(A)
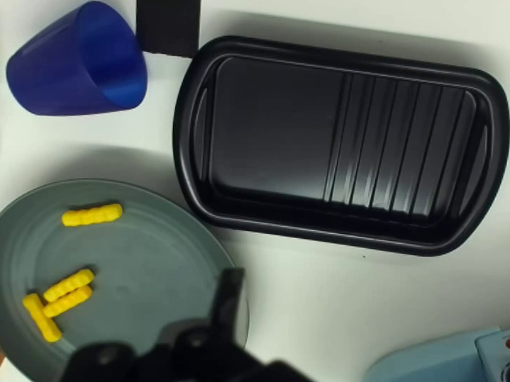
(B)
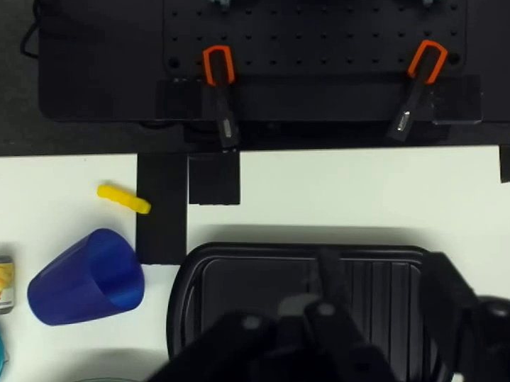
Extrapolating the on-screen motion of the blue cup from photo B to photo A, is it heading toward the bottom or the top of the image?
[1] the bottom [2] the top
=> 2
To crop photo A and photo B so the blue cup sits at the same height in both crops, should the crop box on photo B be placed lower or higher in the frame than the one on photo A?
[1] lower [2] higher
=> 1
